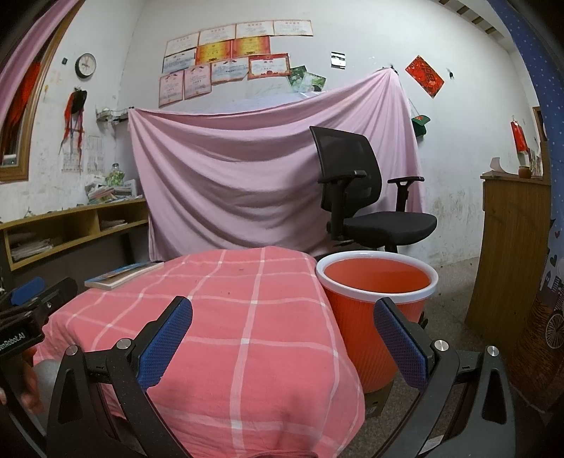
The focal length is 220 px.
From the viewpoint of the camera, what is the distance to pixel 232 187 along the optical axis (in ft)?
3.847

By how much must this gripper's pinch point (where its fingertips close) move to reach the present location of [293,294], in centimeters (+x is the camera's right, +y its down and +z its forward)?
(2.1, 5.5, 19.6)

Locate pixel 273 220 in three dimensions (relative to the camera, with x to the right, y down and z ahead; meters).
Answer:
(-0.034, -0.083, 1.236)

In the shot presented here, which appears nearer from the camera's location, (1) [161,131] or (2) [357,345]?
(2) [357,345]

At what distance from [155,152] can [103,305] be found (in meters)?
1.141

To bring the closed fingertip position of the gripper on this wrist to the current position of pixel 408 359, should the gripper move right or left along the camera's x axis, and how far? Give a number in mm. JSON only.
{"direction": "right", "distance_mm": 51}

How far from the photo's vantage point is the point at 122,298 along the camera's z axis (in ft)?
1.025

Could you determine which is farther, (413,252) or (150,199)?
(413,252)

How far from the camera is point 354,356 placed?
37.7 cm

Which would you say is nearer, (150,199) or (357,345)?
(357,345)

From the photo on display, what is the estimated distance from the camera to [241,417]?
12.5 centimetres

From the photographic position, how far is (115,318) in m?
0.243

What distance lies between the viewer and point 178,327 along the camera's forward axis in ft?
0.302

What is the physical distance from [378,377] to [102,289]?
664 millimetres

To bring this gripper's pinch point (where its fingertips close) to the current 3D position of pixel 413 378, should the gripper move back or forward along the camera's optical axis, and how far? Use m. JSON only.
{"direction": "back", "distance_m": 0.072}

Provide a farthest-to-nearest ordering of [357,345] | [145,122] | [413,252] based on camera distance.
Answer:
[413,252], [145,122], [357,345]

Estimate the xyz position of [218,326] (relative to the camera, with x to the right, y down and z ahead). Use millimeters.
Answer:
(-76, 113, 245)

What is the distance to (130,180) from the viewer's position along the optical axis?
44.07 inches

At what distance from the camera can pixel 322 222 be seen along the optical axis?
1.244 meters

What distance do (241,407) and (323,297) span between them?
0.235 m

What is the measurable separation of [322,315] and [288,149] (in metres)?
1.092

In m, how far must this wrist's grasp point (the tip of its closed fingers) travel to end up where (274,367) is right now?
0.103

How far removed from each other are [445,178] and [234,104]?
5.199 feet

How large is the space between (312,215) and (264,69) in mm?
1017

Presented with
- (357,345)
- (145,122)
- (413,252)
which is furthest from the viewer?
(413,252)

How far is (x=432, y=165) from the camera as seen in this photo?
122.4 cm

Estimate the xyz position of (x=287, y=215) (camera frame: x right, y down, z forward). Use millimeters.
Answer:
(45, -115, 1237)
